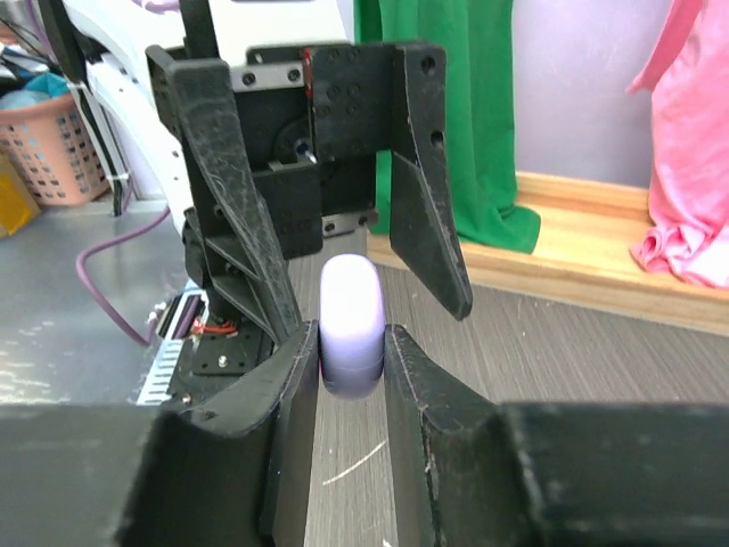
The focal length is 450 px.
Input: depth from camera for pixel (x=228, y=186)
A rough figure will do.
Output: 0.17 metres
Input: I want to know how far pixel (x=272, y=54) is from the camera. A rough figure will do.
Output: 0.19 metres
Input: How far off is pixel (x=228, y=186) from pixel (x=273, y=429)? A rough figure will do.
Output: 0.12 metres
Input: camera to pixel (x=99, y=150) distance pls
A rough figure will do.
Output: 0.72 metres
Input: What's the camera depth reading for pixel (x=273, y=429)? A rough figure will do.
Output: 0.07 metres
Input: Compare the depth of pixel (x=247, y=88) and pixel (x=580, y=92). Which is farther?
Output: pixel (x=580, y=92)
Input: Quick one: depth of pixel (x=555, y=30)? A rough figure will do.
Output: 0.64 metres
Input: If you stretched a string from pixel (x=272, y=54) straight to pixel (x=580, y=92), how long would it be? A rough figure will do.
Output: 0.65 metres
